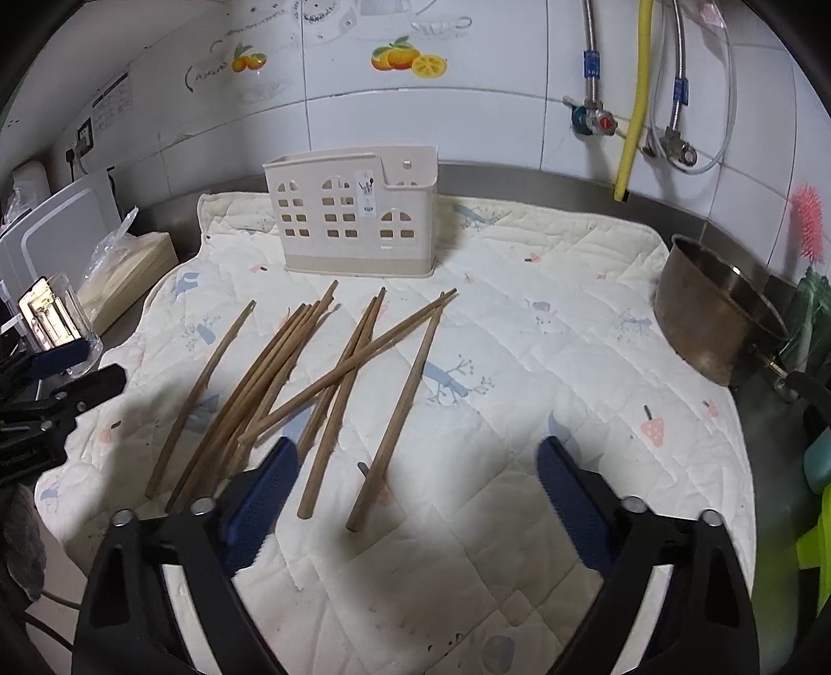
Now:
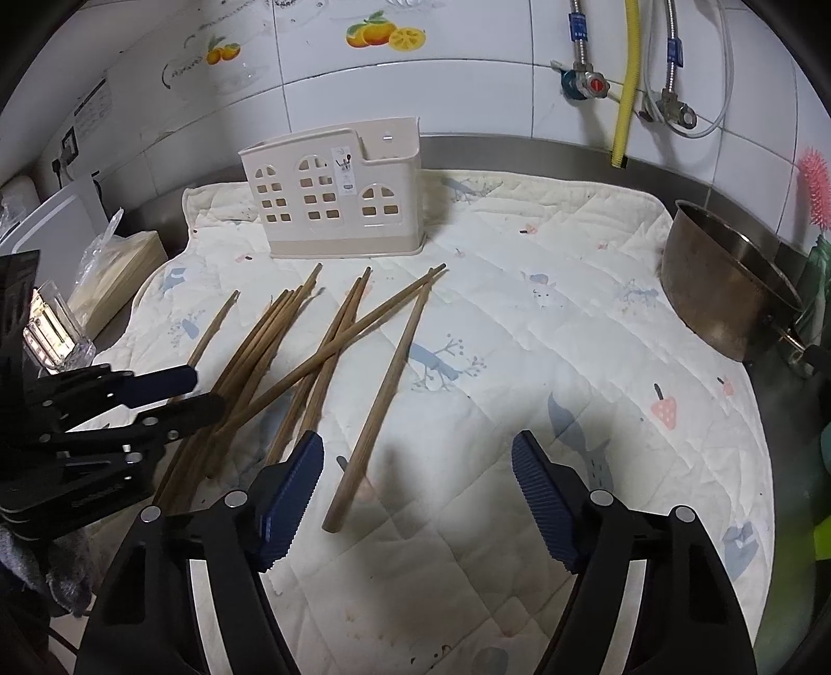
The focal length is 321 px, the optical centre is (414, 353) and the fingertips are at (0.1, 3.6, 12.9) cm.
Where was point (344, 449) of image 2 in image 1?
[364, 456]
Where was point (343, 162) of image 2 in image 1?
[365, 185]
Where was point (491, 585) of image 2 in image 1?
[498, 579]
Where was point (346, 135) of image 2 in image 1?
[371, 159]
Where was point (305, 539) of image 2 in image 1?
[327, 538]
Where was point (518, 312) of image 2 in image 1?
[522, 337]
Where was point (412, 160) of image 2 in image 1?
[430, 189]
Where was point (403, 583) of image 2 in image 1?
[420, 577]
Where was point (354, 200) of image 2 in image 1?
[373, 222]
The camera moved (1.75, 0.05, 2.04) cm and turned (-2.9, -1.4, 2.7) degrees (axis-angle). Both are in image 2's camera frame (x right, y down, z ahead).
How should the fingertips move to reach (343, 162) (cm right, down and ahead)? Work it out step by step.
In image 1: (365, 185)
Lens distortion: too large to triangulate
Estimated depth ≈ 26.0 cm
Right of the camera ≈ -6.8 cm
Down from the camera ≈ -18.1 cm
From the fingertips = (right, down, depth) - fingertips = (-6.8, -18.1, 26.0) - (0.1, 3.6, 12.9) = (-6.9, -21.7, 13.1) cm
If I closed now, would that point be between the fingertips? no
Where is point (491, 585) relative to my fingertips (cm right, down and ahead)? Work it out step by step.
In image 1: (498, 579)
Lens distortion: large, but it mostly cancels out here
Corrected for the turn = (498, 579) rotated by (2.9, 1.4, -2.7) degrees = (513, 553)
Parallax in y = 553 - 585 = -32 px
Pixels from centre = 553 - 353 = 200 px
Depth = (focal length * move down - pixels from centre * move ahead) / parallax = (321 * 0.05 - 200 * 2.04) / (-32) = (16.05 - 408) / (-32) = -391.95 / (-32) = 12.2 cm
Right of the camera ≈ 3.7 cm
Down from the camera ≈ 11.2 cm
From the fingertips = (right, down, depth) - fingertips = (3.7, 11.2, 12.2) - (0.1, 3.6, 12.9) = (3.6, 7.6, -0.7) cm
If I closed now, would that point be between the fingertips? no
